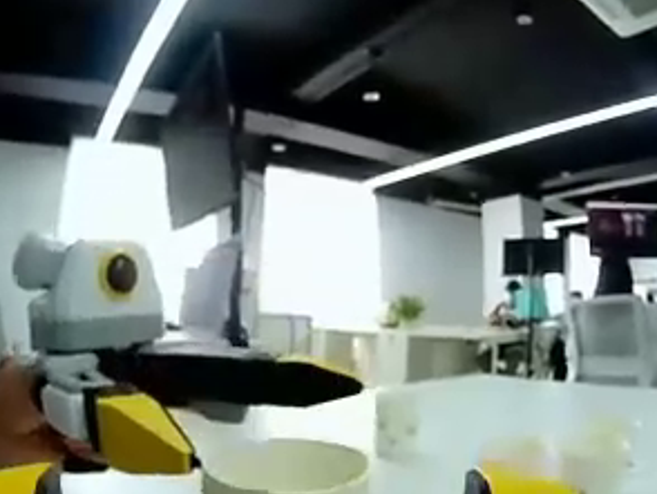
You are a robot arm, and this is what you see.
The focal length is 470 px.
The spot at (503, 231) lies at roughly 650.5 centimetres from the camera.
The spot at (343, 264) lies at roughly 626.8 centimetres from the camera.
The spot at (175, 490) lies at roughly 42.3 centimetres from the camera.
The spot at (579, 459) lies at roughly 30.8 centimetres from the camera.
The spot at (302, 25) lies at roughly 309.0 centimetres from the camera.
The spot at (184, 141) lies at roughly 121.5 centimetres from the camera.
